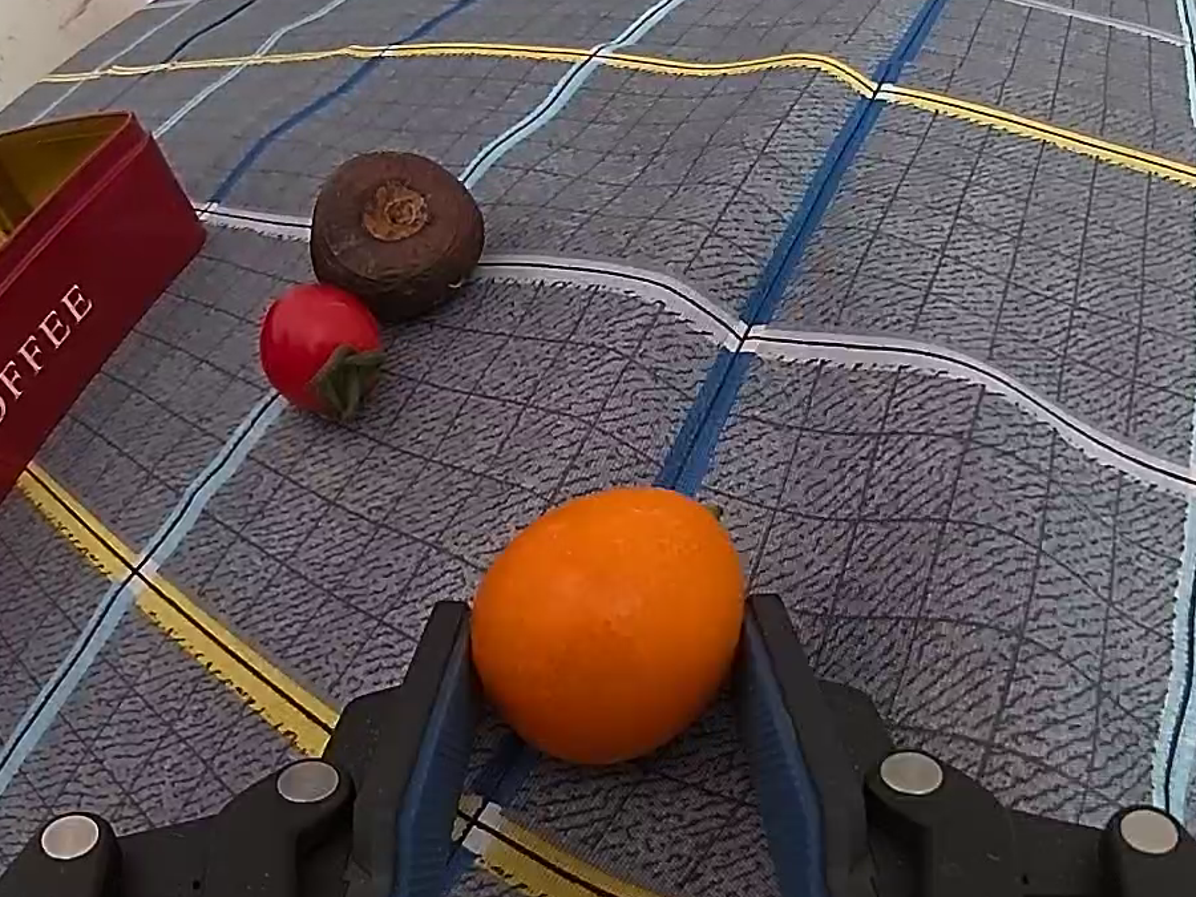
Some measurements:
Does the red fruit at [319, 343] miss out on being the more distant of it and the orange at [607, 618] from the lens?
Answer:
No
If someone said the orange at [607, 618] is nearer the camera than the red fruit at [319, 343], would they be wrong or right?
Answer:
Right
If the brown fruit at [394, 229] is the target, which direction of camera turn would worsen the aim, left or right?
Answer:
Right
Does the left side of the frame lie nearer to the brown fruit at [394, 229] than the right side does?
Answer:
Yes
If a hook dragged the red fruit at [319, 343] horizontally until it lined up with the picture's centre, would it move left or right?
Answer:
Right
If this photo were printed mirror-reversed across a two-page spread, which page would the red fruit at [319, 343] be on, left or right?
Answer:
Right
